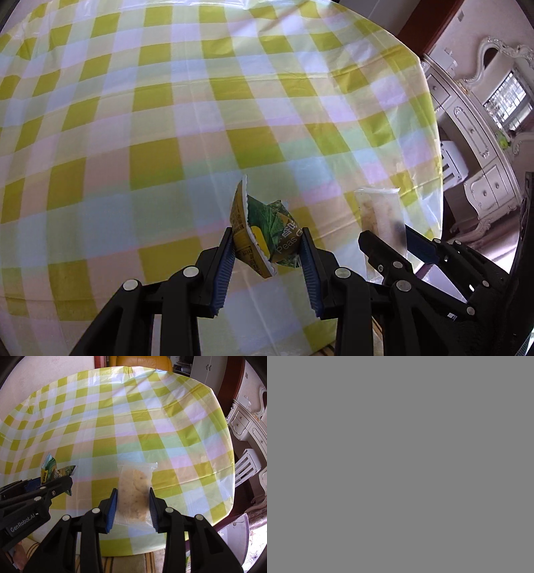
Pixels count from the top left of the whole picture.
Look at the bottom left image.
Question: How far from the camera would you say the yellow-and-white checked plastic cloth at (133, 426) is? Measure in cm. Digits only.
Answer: 27.3

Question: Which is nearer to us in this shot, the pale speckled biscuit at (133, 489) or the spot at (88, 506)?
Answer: pale speckled biscuit at (133, 489)

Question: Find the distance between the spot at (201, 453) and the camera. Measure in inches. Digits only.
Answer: 8.7

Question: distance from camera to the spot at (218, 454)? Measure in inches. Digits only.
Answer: 7.5

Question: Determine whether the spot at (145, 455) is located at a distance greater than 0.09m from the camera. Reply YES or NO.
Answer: YES.

